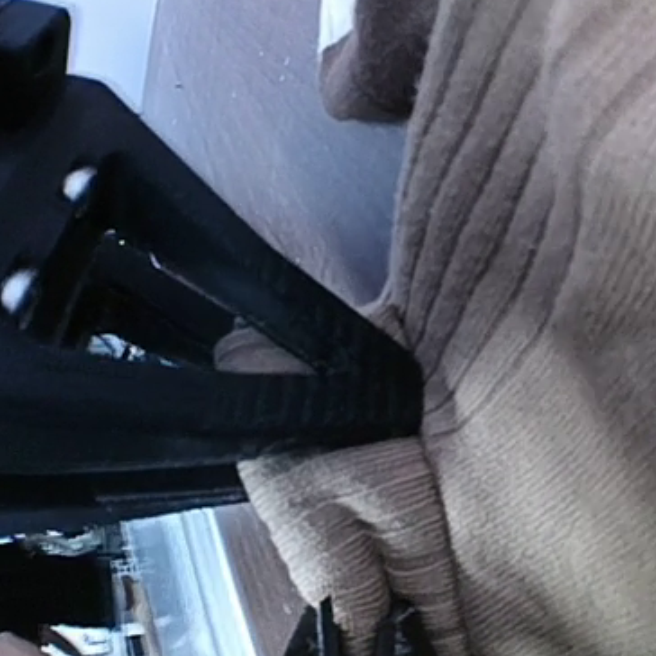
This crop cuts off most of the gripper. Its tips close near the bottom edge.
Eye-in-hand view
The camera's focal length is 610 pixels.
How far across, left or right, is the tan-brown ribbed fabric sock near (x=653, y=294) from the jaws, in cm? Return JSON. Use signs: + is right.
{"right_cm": 2.9}
